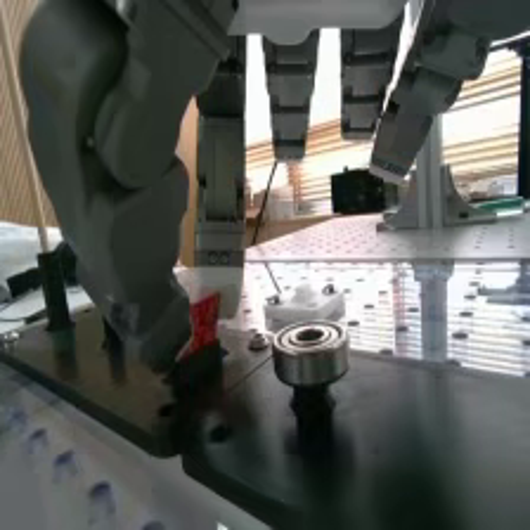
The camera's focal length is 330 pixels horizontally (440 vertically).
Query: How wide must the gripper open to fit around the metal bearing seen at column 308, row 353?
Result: 21 millimetres
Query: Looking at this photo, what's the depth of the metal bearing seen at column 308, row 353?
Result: 93 millimetres
